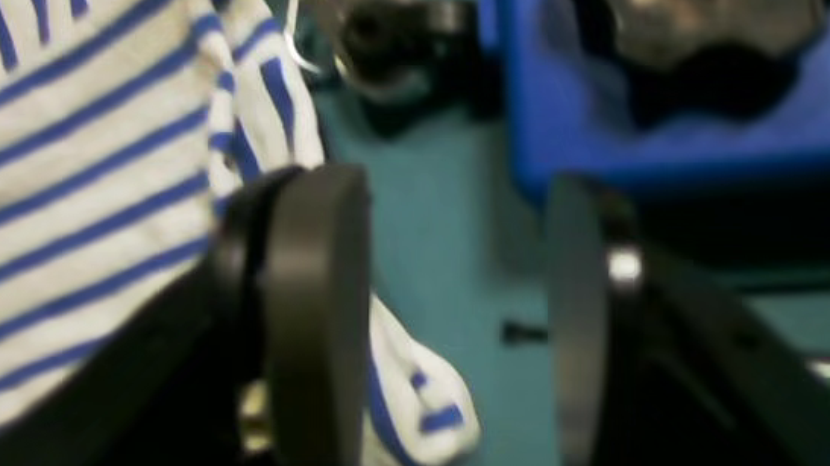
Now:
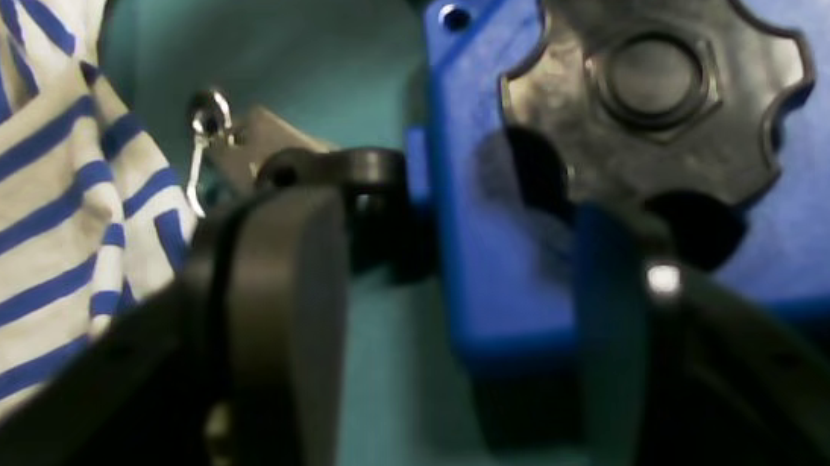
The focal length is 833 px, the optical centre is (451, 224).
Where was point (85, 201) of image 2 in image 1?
[200, 49]
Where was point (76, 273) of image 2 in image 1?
[197, 115]
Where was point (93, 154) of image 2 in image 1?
[205, 6]
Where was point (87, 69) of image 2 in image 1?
out of view
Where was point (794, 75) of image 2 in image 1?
out of view
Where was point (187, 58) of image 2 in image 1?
out of view
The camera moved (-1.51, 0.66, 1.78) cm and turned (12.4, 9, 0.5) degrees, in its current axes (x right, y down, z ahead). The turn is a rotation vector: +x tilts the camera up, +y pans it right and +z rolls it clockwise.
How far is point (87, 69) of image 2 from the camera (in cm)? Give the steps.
Match in image 1: out of view, so can't triangulate
Depth by eye ~ 21.1 cm
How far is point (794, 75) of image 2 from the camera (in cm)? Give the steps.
Match in image 1: out of view, so can't triangulate
Depth by eye ~ 15.4 cm
